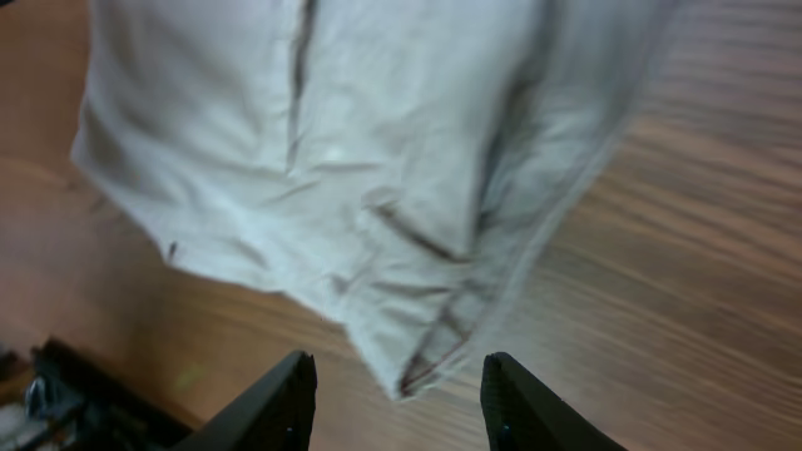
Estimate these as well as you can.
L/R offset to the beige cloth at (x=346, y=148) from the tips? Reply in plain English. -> I need to move sideways to line up with the beige cloth at (x=346, y=148), and the move is 0.030 m to the left.
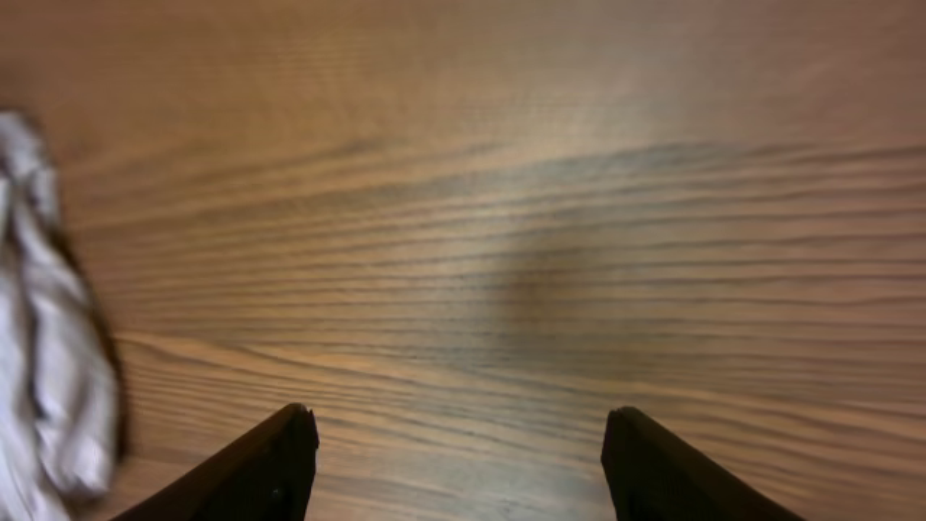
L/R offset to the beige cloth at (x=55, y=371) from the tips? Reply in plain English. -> I need to move sideways to line up with the beige cloth at (x=55, y=371), and the move is 0.268 m to the left.
